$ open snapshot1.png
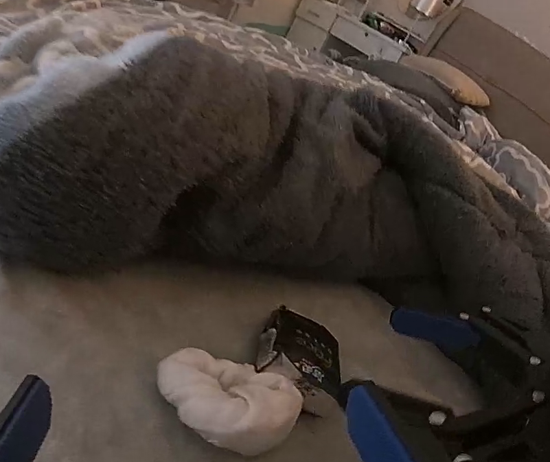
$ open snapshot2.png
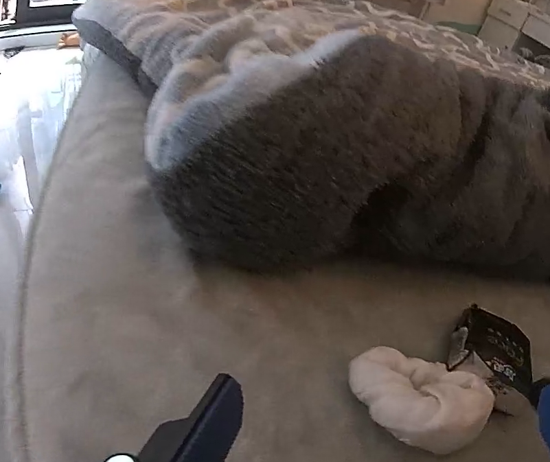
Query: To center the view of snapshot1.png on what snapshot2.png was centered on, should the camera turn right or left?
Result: left
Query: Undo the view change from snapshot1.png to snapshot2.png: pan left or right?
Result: right
